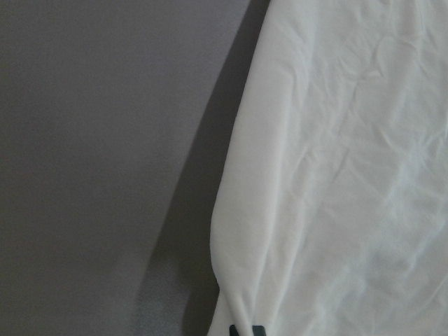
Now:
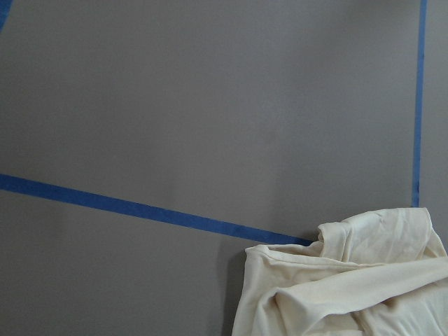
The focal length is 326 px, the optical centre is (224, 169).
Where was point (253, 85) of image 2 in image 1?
out of view
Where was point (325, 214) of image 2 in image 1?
out of view
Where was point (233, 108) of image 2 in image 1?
out of view
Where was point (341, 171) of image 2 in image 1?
out of view
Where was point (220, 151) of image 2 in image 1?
out of view
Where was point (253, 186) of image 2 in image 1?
out of view
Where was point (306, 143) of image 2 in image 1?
out of view
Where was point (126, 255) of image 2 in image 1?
out of view
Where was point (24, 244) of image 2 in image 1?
out of view
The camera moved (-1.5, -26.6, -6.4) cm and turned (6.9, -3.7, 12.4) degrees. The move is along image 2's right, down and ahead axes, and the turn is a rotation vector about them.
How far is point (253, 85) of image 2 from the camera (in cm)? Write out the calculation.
Match in image 1: out of view, so can't triangulate
Depth by eye ≈ 28.6 cm
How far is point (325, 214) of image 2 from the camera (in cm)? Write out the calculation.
Match in image 1: out of view, so can't triangulate
Depth by eye ≈ 29.4 cm
